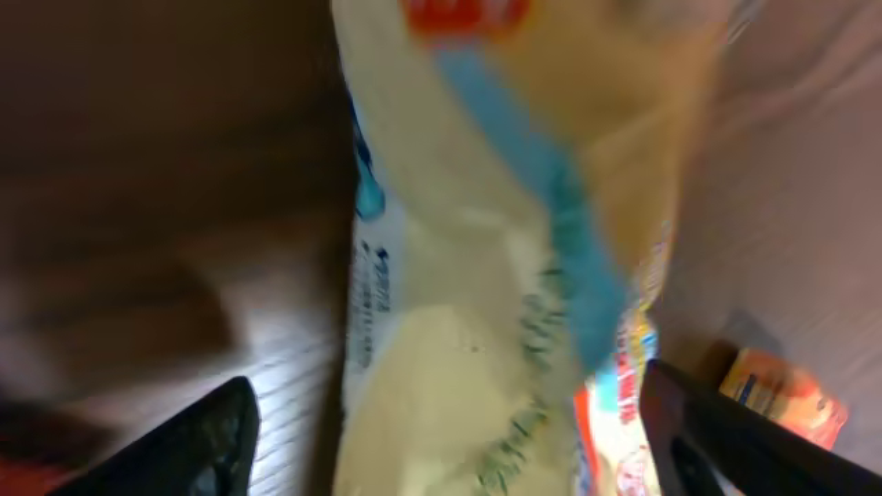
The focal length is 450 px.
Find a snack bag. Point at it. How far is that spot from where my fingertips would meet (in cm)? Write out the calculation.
Where the fingertips would meet: pixel (435, 410), depth ≈ 9.5 cm
Snack bag: pixel (766, 385), depth ≈ 17.8 cm
Ahead = object depth - fingertip depth = 17.8 - 9.5 = 8.3 cm
Right of the fingertips ≈ 13.3 cm
Down from the fingertips ≈ 2.1 cm
Straight-line distance = √(ahead² + right² + down²) = √(8.3² + 13.3² + 2.1²) = 15.8 cm
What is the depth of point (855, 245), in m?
0.22
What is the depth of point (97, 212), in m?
0.09
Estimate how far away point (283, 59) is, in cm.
9.9
